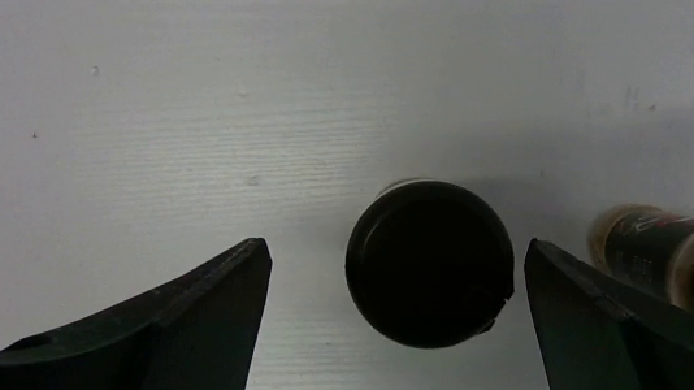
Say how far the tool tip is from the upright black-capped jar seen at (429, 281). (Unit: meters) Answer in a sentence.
The upright black-capped jar seen at (429, 281) sits 0.031 m from the gripper's fingertips.
